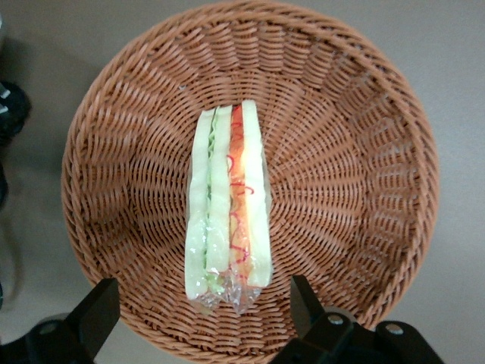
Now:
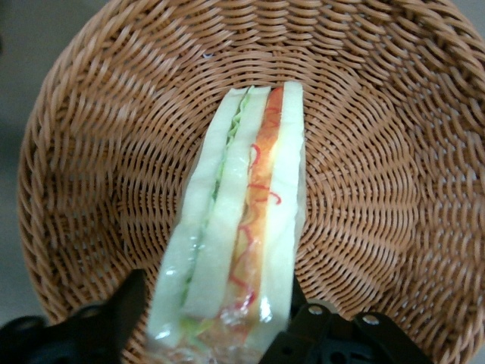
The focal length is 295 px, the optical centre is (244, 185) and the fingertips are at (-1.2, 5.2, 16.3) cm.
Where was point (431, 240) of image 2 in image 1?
[377, 203]
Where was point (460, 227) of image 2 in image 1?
[393, 190]
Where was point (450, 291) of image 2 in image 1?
[391, 240]
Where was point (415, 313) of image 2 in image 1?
[370, 261]
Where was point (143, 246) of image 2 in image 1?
[158, 238]
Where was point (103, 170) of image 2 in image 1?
[119, 185]
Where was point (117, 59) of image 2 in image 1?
[116, 105]
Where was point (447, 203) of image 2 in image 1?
[383, 173]
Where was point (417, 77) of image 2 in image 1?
[342, 80]
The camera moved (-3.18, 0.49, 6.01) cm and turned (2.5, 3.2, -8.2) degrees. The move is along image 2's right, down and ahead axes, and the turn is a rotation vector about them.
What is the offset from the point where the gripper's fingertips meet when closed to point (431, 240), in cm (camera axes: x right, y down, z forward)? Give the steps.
Same point in image 1: (377, 203)
Lens distortion: small
With the camera's turn undone = (377, 203) rotated by (-2.5, -3.2, 8.2) degrees = (354, 233)
Parallax in x = 354 - 431 = -77 px
Pixels from centre = 354 - 244 = 110 px
Depth = (focal length · move right - pixels from centre · move ahead) / parallax = (295 · (-3.18) - 110 · 6.01) / (-77) = (-938.1 - 661.1) / (-77) = -1599.2 / (-77) = 20.8 cm
Right of the camera = (x - centre x) · depth / focal length = (431 - 244) · 20.8 / 295 = 13.2 cm
Down from the camera = (y - centre y) · depth / focal length = (240 - 185) · 20.8 / 295 = 3.9 cm
Offset = (right, down, depth) - fingertips = (13.2, 3.9, 20.8) - (-1.2, 5.2, 16.3) = (14.4, -1.3, 4.5) cm
Between the fingers? no
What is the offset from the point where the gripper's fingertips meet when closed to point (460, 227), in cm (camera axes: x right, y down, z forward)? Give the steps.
Same point in image 1: (393, 190)
Lens distortion: small
With the camera's turn undone = (393, 190) rotated by (-2.5, -3.2, 8.2) degrees = (370, 222)
Parallax in x = 370 - 460 = -90 px
Pixels from centre = 370 - 244 = 126 px
Depth = (focal length · move right - pixels from centre · move ahead) / parallax = (295 · (-3.18) - 126 · 6.01) / (-90) = (-938.1 - 757.26) / (-90) = -1695.36 / (-90) = 18.8 cm
Right of the camera ≈ 13.9 cm
Down from the camera ≈ 2.7 cm
Offset = (right, down, depth) - fingertips = (13.9, 2.7, 18.8) - (-1.2, 5.2, 16.3) = (15.1, -2.5, 2.5) cm
Between the fingers? no
